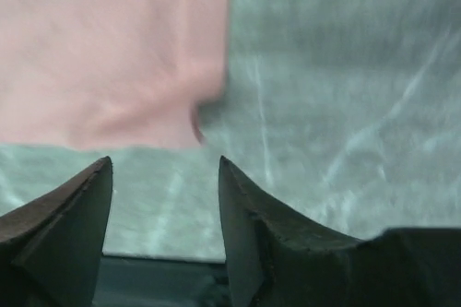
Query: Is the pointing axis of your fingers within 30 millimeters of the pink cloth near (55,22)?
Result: nope
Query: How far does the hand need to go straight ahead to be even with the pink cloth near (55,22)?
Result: 94 millimeters
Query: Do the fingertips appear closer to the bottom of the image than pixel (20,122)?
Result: yep
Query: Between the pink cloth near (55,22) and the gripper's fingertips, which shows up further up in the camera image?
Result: the pink cloth near (55,22)
